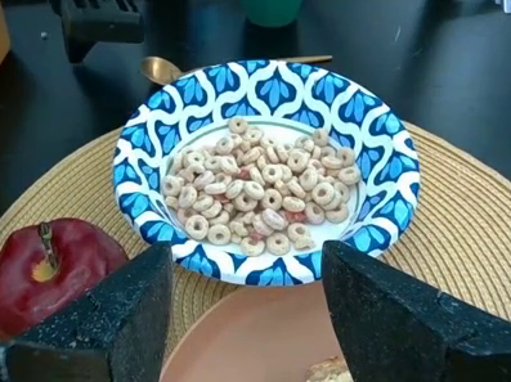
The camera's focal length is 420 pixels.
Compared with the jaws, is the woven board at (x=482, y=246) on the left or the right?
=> Right.
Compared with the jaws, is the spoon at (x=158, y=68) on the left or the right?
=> Left.
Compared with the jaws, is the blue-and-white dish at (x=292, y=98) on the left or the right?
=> Right.
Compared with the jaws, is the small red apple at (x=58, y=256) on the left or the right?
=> Left.
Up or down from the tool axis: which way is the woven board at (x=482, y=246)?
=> Down.
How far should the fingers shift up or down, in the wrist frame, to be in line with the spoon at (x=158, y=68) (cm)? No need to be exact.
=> 3 centimetres up.
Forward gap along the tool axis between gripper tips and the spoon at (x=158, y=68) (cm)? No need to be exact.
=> Roughly 29 centimetres.
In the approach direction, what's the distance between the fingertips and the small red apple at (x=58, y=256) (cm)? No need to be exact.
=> Roughly 6 centimetres.
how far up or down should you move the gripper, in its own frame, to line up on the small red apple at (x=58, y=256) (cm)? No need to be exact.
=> 3 centimetres down.
